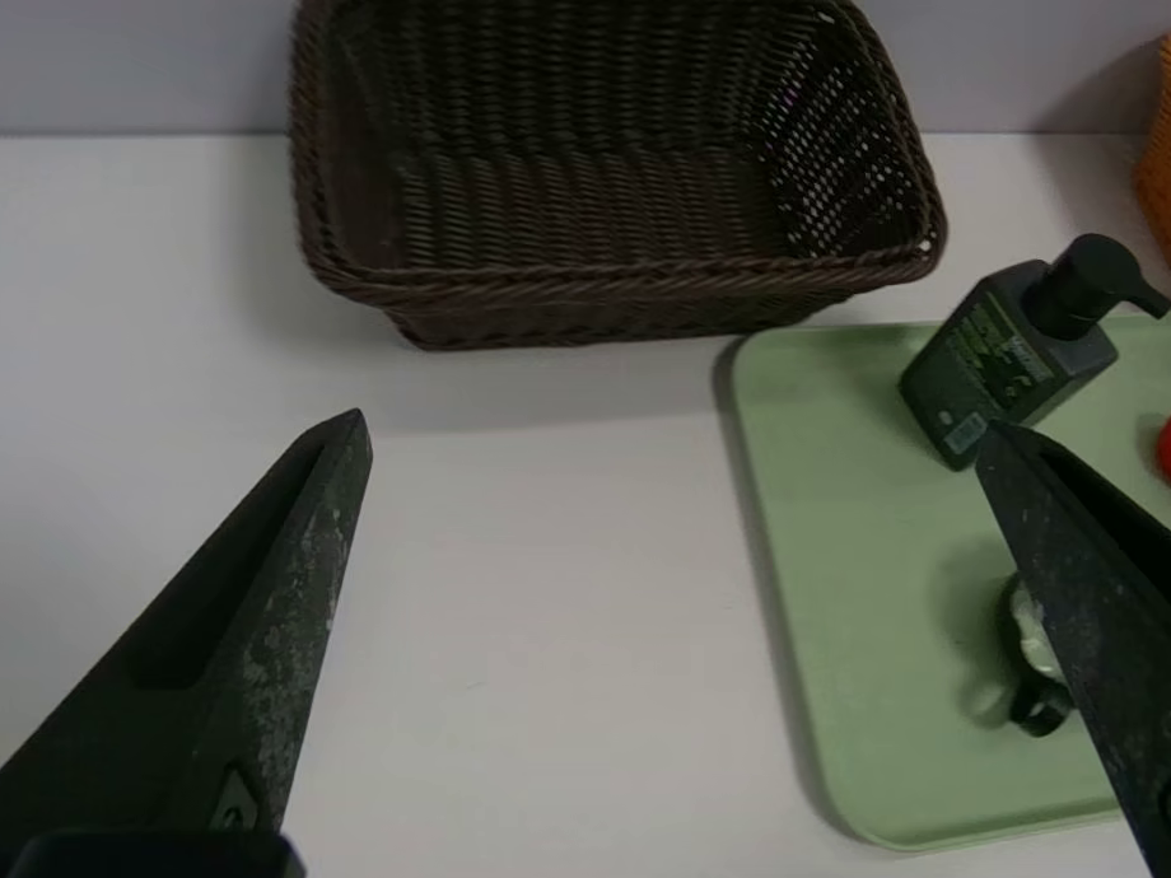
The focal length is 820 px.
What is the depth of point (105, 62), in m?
0.455
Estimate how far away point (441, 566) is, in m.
0.392
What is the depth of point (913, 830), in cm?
35.8
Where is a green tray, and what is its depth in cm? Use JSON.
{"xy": [890, 557], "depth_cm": 41.7}
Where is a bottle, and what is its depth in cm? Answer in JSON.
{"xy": [1020, 348], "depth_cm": 37.6}
